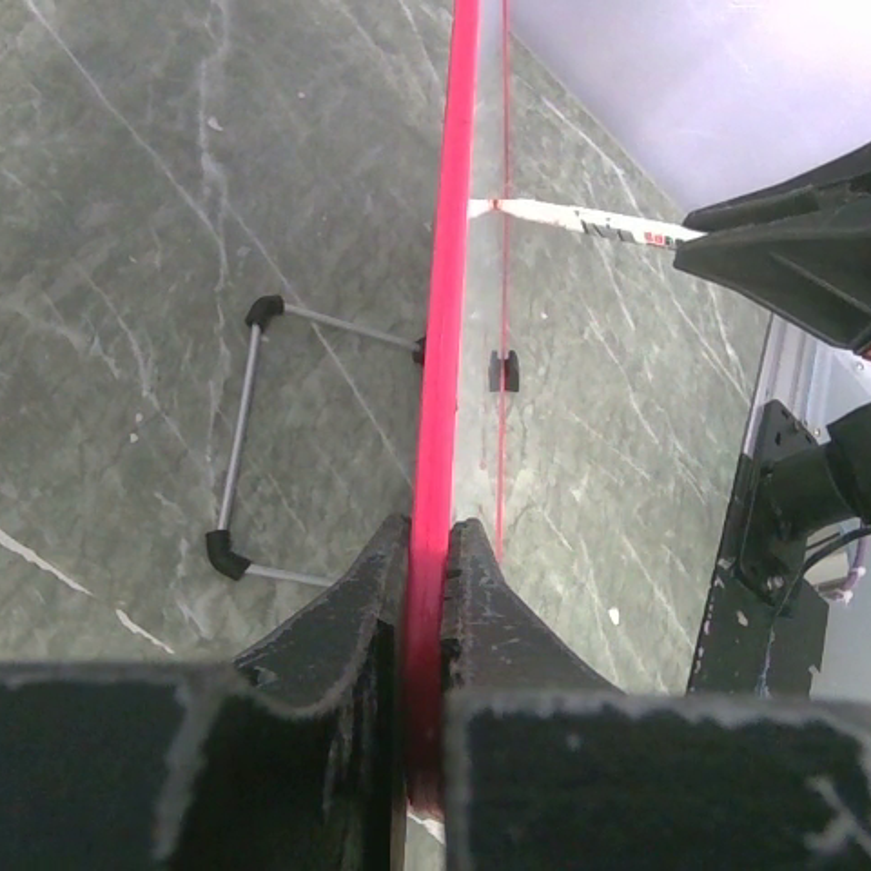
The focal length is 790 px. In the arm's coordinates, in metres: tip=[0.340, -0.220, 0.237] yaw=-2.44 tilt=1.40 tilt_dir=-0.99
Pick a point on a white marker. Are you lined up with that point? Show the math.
White marker: pixel (596, 222)
Spot straight below the gripper: (132, 695)
Offset right in the image ≈ 0.105 m
Offset up in the image ≈ 0.173 m
Image right, in the arm's axes = (cos(yaw), sin(yaw)) = (cos(-2.44), sin(-2.44)) = (-0.764, -0.645)
Image up, in the arm's axes = (-sin(yaw), cos(yaw)) = (0.645, -0.764)
Move = offset right · image right + offset up · image up = 0.105 · (-0.764, -0.645) + 0.173 · (0.645, -0.764) = (0.031, -0.200) m
Goal = tip + move = (0.340, -0.220) + (0.031, -0.200) = (0.371, -0.420) m
Distance to move = √(0.031² + (-0.200)²) = 0.202 m
Lined up (within 0.02 m)? 0.202 ≥ 0.02, so no
